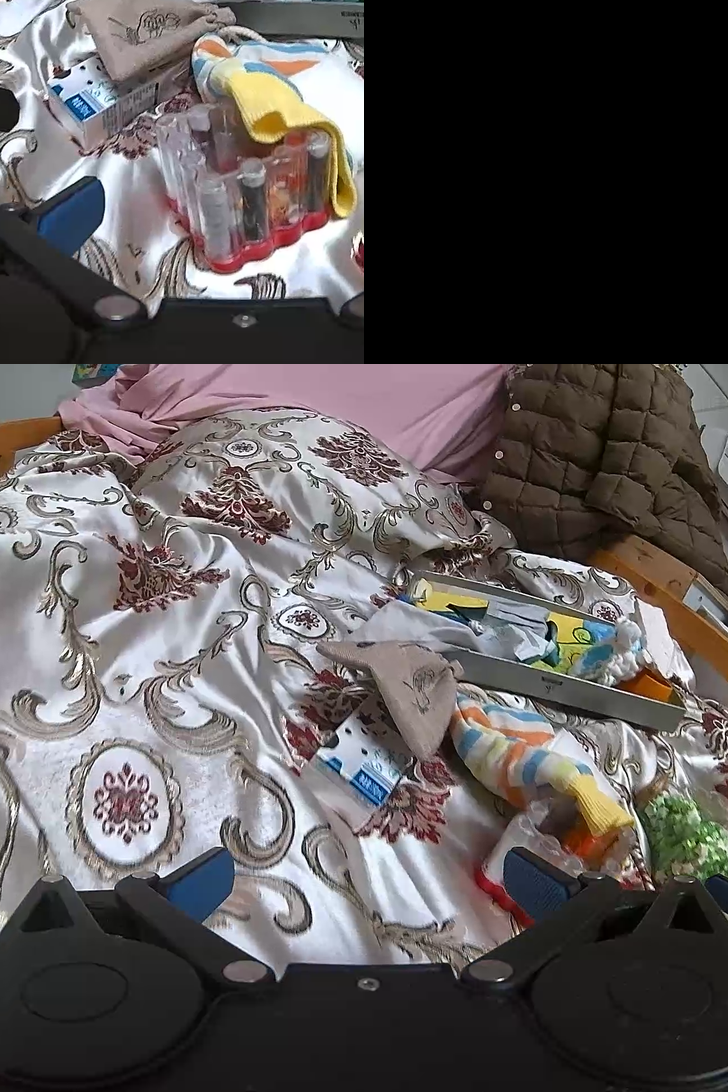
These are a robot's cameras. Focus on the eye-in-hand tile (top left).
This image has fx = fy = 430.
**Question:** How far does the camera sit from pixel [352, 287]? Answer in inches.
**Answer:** 8.4 in

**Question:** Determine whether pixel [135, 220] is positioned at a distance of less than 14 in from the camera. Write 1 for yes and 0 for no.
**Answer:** 1

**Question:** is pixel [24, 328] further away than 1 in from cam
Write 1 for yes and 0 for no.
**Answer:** 1

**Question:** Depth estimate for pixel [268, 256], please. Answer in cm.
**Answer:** 24.0 cm

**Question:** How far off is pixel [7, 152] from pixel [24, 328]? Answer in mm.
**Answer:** 279 mm

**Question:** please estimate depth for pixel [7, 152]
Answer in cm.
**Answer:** 31.2 cm

